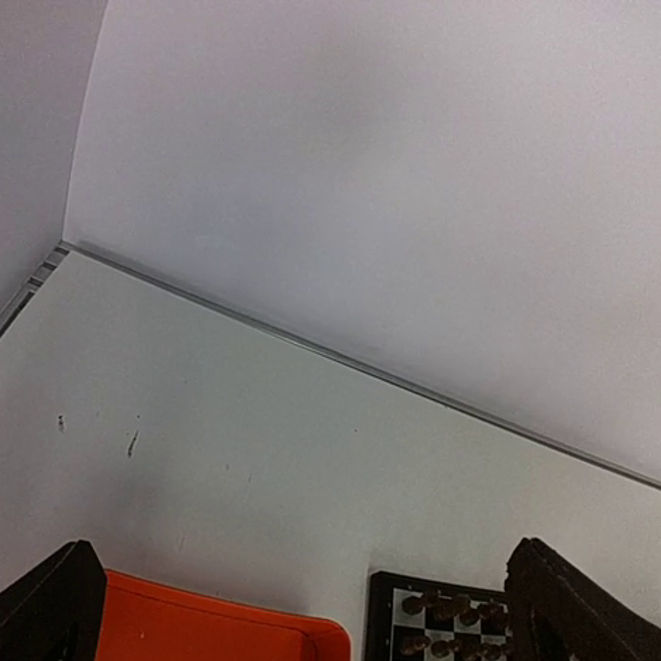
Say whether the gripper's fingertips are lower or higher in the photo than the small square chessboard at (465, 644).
Higher
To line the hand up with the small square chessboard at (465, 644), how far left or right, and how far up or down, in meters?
Right 0.140 metres, down 0.303 metres
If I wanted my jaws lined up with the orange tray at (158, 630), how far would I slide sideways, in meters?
Left 0.101 metres
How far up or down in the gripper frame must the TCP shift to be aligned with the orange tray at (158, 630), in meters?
Down 0.218 metres
